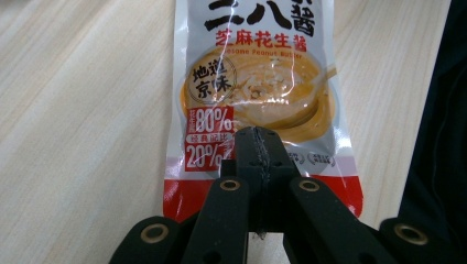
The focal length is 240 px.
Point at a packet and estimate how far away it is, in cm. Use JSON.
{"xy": [254, 78], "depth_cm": 11.4}
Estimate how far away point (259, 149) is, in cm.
8.1
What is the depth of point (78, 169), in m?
0.111
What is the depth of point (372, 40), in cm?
15.1
